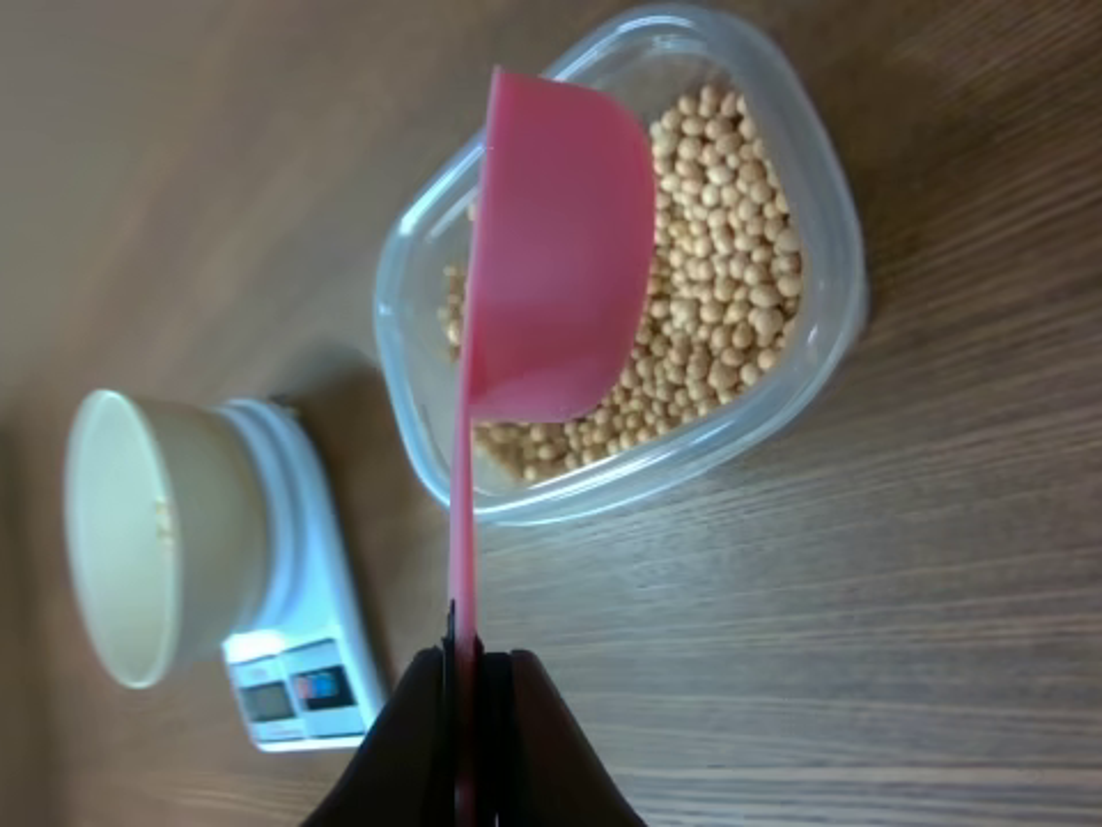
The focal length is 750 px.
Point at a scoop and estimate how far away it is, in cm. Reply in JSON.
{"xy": [565, 203], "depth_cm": 12.6}
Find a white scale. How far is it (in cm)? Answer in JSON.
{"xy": [299, 665], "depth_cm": 43.8}
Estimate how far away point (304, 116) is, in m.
0.439
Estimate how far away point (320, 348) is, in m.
0.441
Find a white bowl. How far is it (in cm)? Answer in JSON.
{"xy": [182, 600], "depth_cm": 36.2}
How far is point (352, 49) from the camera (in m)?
0.401
